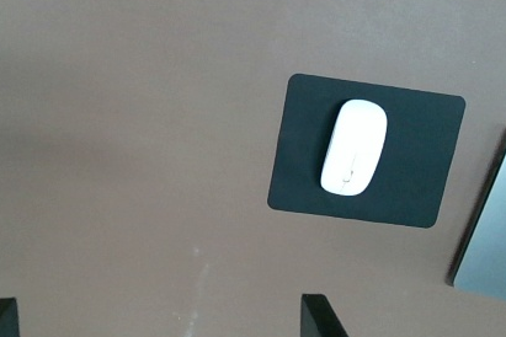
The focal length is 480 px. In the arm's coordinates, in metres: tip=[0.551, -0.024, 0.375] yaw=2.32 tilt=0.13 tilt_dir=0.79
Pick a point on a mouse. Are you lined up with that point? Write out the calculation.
Mouse: at (353, 153)
Spot straight below the gripper: (181, 104)
Gap right in the image ~ 0.192 m
Gap up in the image ~ -0.054 m
Image right, in the arm's axes = (cos(yaw), sin(yaw)) = (cos(2.32), sin(2.32)) = (-0.681, 0.732)
Image up, in the arm's axes = (-sin(yaw), cos(yaw)) = (-0.732, -0.681)
Move = gap right * image right + gap up * image up = 0.192 * (-0.681, 0.732) + (-0.054) * (-0.732, -0.681) = (-0.091, 0.177) m
New position = tip + move = (0.551, -0.024) + (-0.091, 0.177) = (0.460, 0.153) m
Distance to move = sqrt((-0.091)**2 + 0.177**2) = 0.199 m
Lined up (within 0.02 m)? 0.199 >= 0.02, so no
